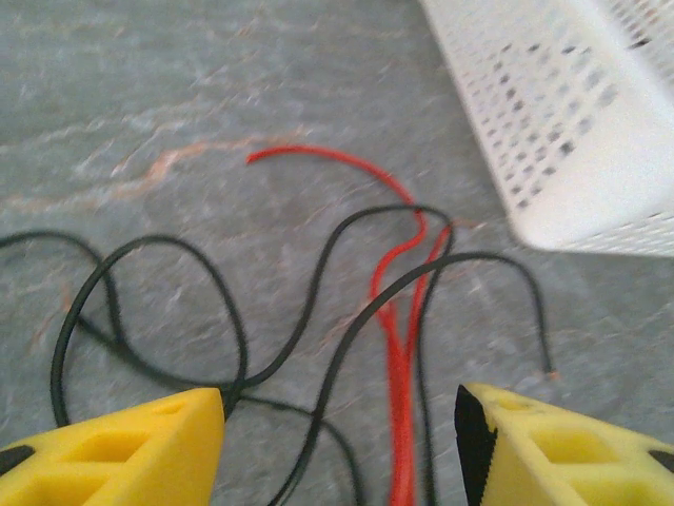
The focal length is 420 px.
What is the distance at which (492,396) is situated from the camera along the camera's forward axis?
82 mm

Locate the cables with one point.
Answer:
(398, 358)

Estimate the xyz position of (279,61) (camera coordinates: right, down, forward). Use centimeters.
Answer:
(-3.2, -11.6, 25.0)

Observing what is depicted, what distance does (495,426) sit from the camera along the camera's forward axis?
0.233ft

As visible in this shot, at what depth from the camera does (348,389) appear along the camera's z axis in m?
0.161

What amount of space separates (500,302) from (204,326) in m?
0.142

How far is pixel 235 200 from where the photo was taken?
189 millimetres

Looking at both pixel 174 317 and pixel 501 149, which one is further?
pixel 501 149

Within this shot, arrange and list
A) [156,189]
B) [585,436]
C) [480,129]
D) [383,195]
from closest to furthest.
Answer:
[585,436] → [156,189] → [383,195] → [480,129]

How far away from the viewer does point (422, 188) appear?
232 millimetres

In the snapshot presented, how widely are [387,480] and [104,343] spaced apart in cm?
11.1

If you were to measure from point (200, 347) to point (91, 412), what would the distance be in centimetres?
3.9

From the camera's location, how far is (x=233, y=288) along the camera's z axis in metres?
0.168

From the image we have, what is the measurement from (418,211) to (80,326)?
162 millimetres

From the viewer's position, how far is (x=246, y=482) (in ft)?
0.443

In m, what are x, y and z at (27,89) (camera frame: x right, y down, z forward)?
(-0.137, -0.074, 0.185)

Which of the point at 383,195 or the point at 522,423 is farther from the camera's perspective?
the point at 383,195

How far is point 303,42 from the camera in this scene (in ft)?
0.877
